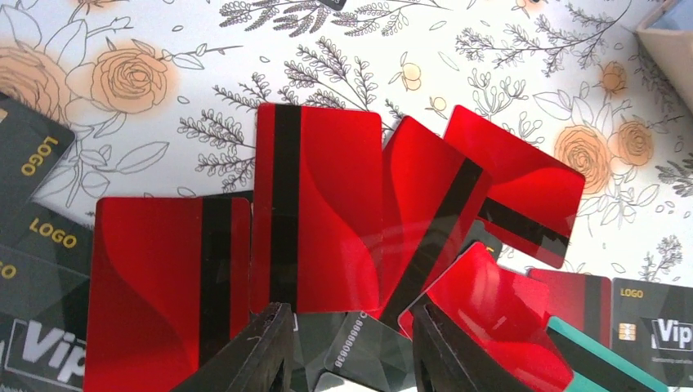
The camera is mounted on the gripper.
(1) width of the red VIP card at (319,161) more than 11 cm? (yes/no)
Solution: No.
(2) The red VIP card at (319,161) is where the thin credit card at (37,139) has to end up. Which way does it move, left or right?
Solution: Right.
